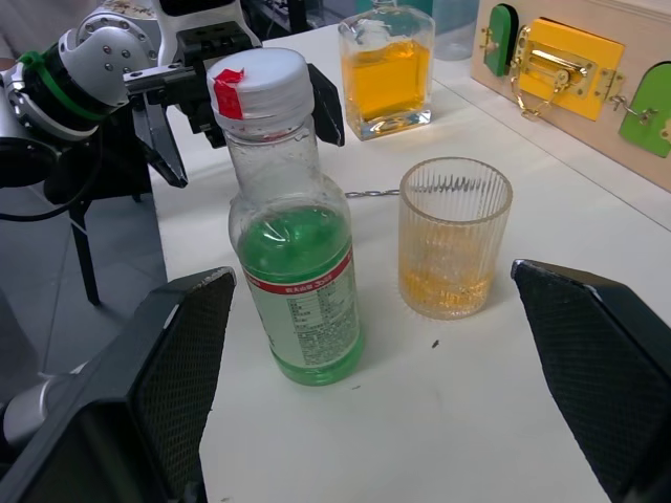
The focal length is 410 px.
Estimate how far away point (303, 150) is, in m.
0.17
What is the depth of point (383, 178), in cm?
41.8
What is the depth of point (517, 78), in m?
0.47
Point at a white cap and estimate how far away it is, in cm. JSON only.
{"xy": [259, 88], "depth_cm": 14.0}
